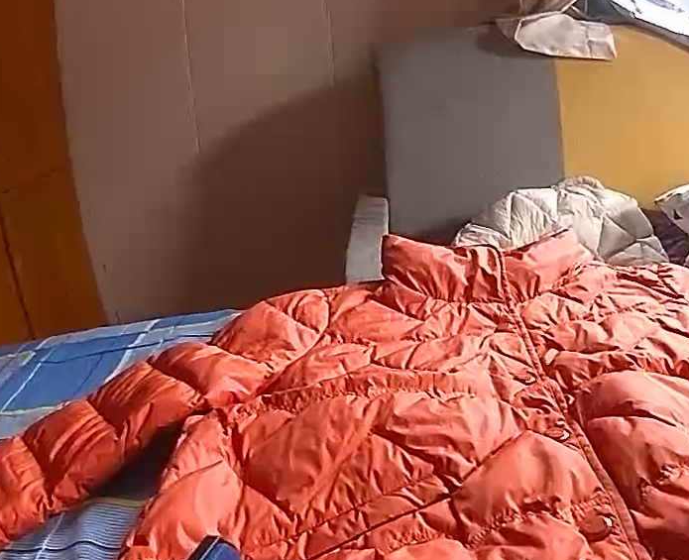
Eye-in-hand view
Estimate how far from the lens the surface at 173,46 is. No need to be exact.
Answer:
The surface at 173,46 sits about 1.57 m away.
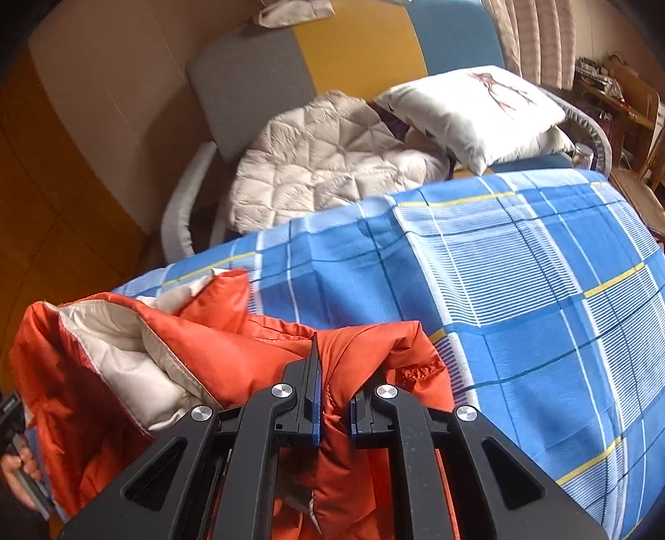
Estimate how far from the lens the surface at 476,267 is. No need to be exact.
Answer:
The surface at 476,267 sits about 0.20 m away.
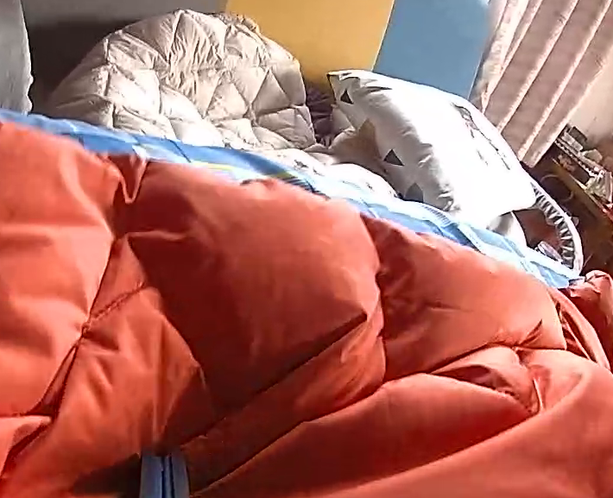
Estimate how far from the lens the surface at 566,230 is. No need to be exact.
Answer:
The surface at 566,230 sits about 1.15 m away.
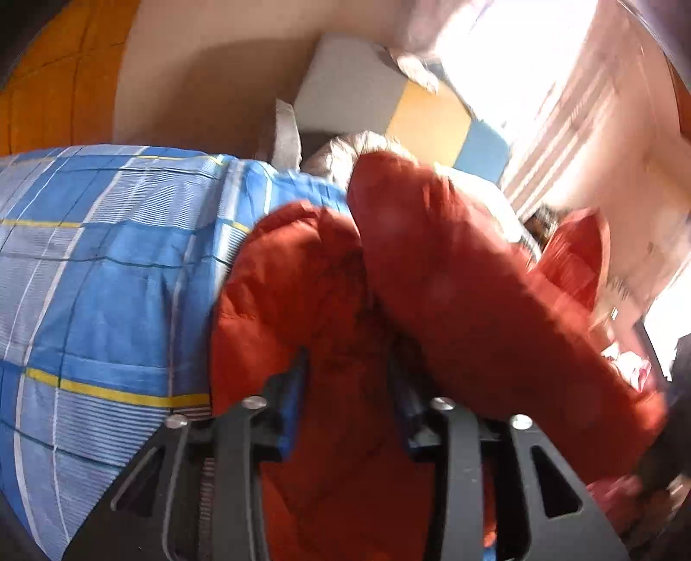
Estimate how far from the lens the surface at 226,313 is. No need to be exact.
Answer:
The surface at 226,313 sits about 0.15 m away.
